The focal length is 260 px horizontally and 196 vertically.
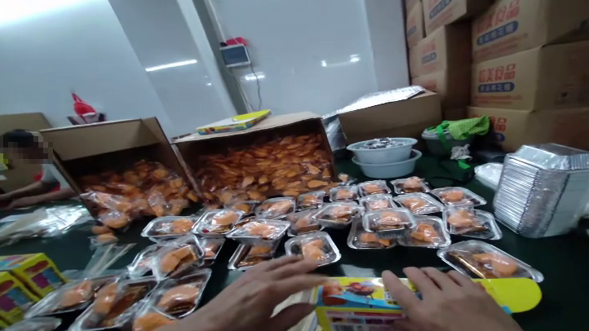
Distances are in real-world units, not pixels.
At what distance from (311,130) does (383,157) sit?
38.9cm

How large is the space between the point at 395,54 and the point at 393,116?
590mm

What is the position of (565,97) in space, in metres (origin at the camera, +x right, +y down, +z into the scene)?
(0.847, -0.284, 0.720)

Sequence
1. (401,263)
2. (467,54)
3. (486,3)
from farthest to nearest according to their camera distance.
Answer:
(467,54) > (486,3) > (401,263)

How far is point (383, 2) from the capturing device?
1657 mm

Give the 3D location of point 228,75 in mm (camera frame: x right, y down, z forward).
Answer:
(-494, -913, 2082)

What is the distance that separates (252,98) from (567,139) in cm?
203.5

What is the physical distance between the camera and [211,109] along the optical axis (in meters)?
2.12

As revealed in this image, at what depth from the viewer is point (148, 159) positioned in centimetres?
132.0

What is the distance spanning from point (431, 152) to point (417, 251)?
912mm

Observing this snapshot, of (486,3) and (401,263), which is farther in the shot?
(486,3)

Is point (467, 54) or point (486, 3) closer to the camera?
point (486, 3)

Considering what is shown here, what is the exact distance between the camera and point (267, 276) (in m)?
0.25

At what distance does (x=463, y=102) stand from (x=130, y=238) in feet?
5.23

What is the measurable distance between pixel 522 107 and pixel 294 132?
875 mm

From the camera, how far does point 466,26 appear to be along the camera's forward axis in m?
1.04

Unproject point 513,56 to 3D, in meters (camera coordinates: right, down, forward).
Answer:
(0.742, -0.489, 0.806)

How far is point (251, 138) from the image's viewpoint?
118.3cm

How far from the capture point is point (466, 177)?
794mm

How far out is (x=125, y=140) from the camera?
109.4cm

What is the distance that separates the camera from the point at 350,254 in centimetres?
50.7

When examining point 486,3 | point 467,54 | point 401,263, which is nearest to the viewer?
point 401,263
